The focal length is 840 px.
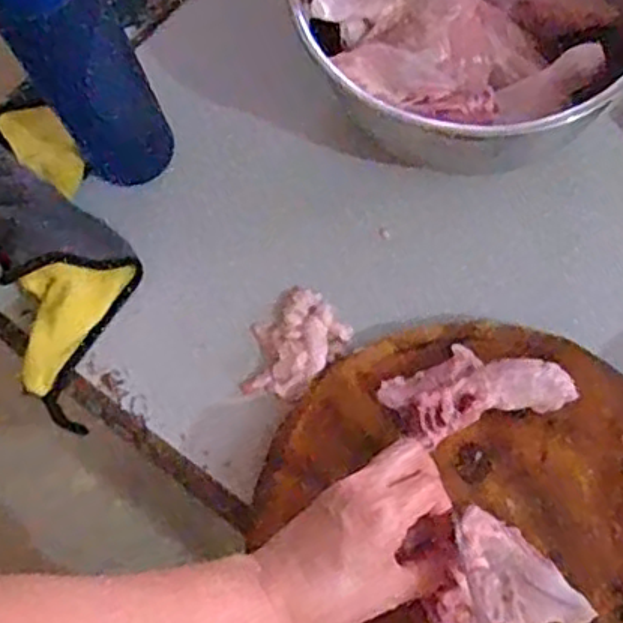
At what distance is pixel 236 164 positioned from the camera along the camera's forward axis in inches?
25.97

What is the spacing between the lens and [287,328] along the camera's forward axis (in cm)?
60.1

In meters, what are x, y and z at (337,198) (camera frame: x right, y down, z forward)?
(0.020, -0.088, 0.647)

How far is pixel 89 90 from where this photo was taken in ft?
1.862

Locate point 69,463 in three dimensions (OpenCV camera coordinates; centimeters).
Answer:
(-37.0, 23.1, 134.8)

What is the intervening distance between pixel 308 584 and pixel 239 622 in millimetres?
39

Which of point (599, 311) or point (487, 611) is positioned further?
point (599, 311)

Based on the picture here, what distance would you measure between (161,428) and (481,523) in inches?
9.06

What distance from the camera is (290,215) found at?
0.651m

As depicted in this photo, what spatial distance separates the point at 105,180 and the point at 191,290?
0.107 m

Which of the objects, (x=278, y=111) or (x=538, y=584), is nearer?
(x=538, y=584)

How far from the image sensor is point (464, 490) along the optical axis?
0.544 meters

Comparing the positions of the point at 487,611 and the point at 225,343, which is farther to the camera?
the point at 225,343

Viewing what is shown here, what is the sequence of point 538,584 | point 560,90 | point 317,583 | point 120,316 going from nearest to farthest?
point 317,583 → point 538,584 → point 560,90 → point 120,316

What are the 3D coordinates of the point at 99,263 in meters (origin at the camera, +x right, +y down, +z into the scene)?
(-0.153, -0.036, 0.620)

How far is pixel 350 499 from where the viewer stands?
471 millimetres

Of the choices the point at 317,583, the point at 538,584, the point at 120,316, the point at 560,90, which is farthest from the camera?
the point at 120,316

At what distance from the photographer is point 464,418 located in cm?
54.3

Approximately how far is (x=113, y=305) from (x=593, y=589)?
0.379 metres

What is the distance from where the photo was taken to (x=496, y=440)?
549mm

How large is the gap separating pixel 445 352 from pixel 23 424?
3.226 feet

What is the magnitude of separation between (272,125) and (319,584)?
14.16 inches

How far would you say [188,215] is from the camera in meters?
0.654
